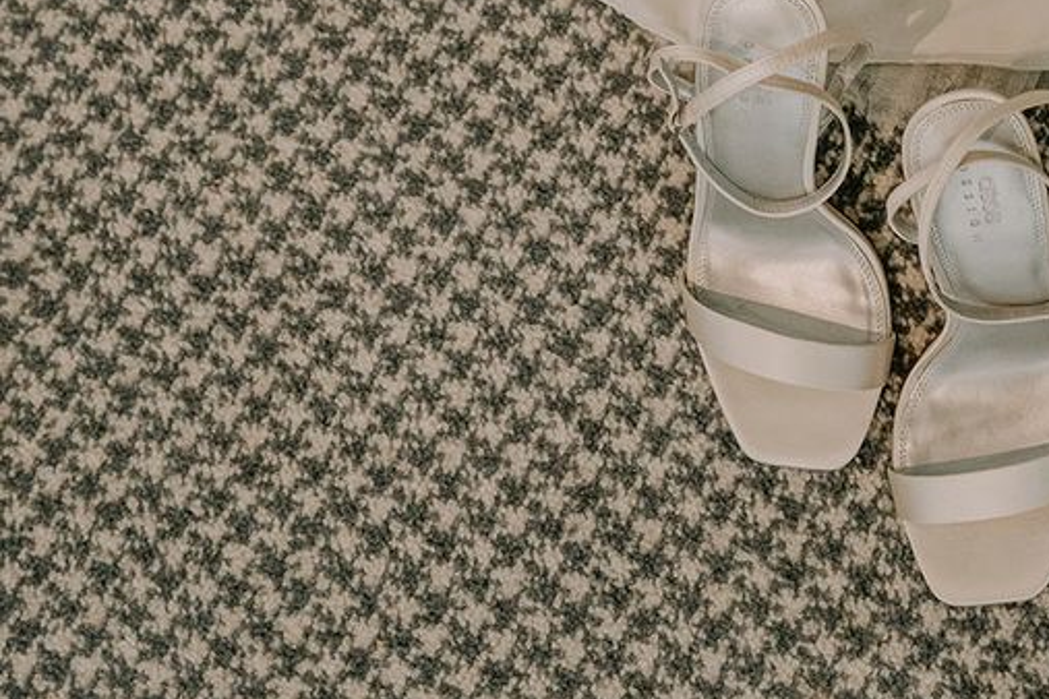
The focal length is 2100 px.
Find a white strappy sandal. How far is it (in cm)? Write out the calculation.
Position in the image: (996, 352)
Opposite edges: (996, 96), (996, 600)
Size in the image = 600 - 96 = 504 px
True size ≈ 22.0 cm
Depth = focal length * true size / size in the image = 2100 * 22.0 / 504 = 91.7 cm
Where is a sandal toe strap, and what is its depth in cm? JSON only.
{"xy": [998, 480], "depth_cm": 88.8}
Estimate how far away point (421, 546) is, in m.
0.942
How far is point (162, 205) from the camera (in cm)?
97.2
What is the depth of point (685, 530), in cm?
93.4
